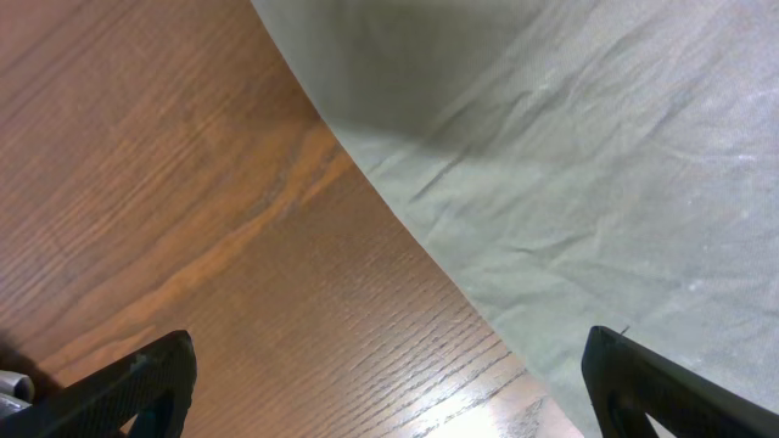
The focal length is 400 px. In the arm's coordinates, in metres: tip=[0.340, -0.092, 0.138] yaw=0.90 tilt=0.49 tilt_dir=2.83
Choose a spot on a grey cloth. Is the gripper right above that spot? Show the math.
Grey cloth: at (555, 127)
Where the gripper would land: (431, 281)
Offset right in the picture ≈ 0.067 m
Offset up in the picture ≈ 0.088 m
Picture right, in the arm's axes = (cos(yaw), sin(yaw)) = (cos(0.90), sin(0.90)) = (0.622, 0.783)
Picture up, in the arm's axes = (-sin(yaw), cos(yaw)) = (-0.783, 0.622)
Move = offset right * picture right + offset up * picture up = 0.067 * (0.622, 0.783) + 0.088 * (-0.783, 0.622) = (-0.027, 0.107) m
Goal = tip + move = (0.340, -0.092) + (-0.027, 0.107) = (0.313, 0.015) m
Length of the move = sqrt((-0.027)^2 + 0.107^2) = 0.110 m
Lined up (within 0.02 m)? 0.110 >= 0.02, so no
